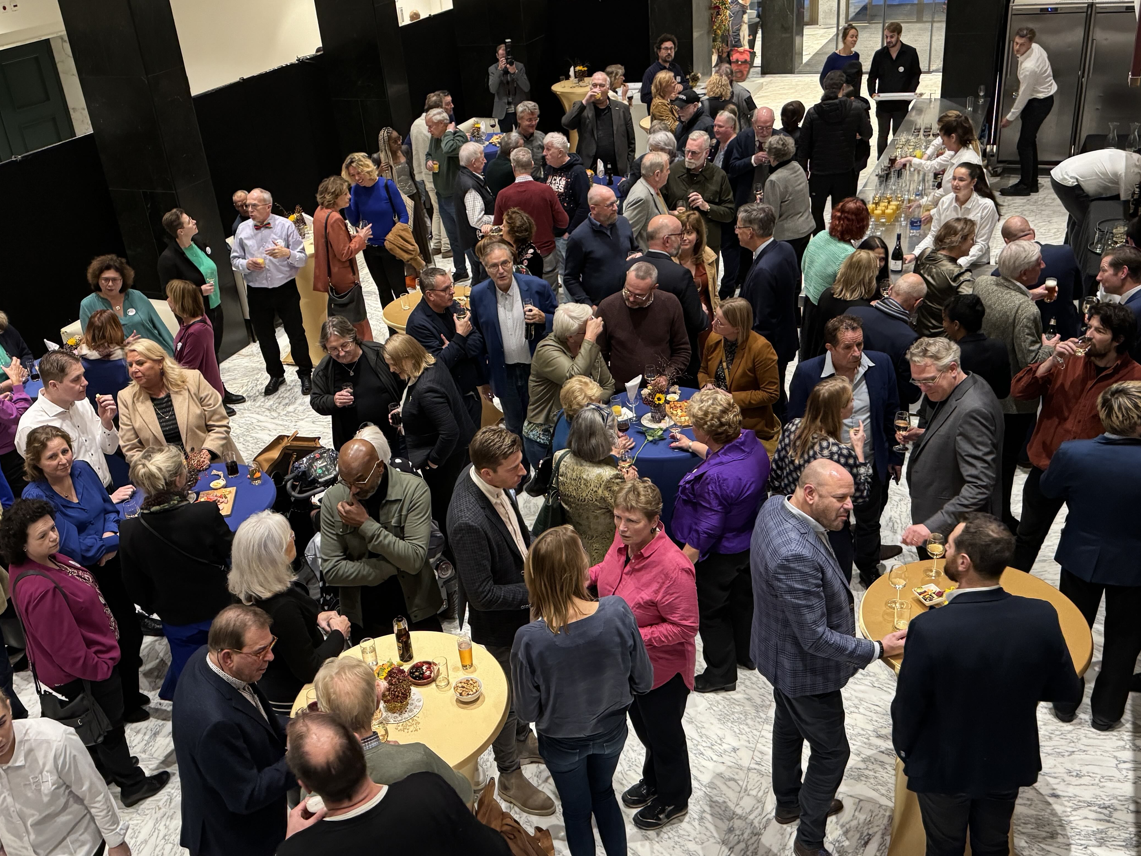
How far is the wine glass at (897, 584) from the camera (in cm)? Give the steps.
Edge pixels: (898, 564), (898, 611)
Actual span ≈ 19.2 cm
Span in the image = 611 - 564 = 47 px
Focal length ≈ 1040 px
Distance = focal length · actual span / span in the image = 1040 · 19.2 / 47 = 424.9 cm
